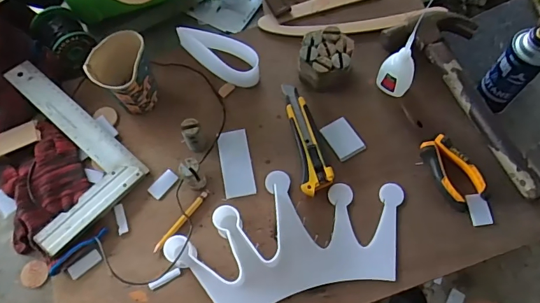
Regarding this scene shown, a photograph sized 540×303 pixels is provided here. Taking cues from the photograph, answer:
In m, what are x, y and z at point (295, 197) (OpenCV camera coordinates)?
(0.032, 0.057, 0.536)

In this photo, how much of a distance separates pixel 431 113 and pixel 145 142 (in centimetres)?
39.1

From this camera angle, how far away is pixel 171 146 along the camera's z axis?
0.569 meters

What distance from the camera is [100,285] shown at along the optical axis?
50.2 cm

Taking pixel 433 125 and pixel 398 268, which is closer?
pixel 398 268

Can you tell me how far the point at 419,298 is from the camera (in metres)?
1.137

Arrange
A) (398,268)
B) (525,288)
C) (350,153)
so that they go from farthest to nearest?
(525,288) > (350,153) > (398,268)

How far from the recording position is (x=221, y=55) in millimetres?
586

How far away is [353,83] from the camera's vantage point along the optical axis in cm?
60.3

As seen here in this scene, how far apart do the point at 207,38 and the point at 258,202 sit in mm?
239

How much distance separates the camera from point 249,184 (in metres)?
0.545

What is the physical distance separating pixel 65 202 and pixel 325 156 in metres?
0.335

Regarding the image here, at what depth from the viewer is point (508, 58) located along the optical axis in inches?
26.24

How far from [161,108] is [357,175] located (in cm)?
28.3

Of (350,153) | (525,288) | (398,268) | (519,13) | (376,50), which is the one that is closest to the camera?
(398,268)

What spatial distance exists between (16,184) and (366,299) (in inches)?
17.79

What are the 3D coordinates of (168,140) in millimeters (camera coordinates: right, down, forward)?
(-136, -15, 574)

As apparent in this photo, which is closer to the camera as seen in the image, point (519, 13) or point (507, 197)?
point (507, 197)

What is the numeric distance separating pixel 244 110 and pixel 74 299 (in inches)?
12.34

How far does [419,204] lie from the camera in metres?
0.527

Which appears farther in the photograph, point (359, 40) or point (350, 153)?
point (359, 40)

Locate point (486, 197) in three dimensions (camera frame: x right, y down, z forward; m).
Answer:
(0.262, 0.056, 0.518)

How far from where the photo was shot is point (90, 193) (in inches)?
20.99
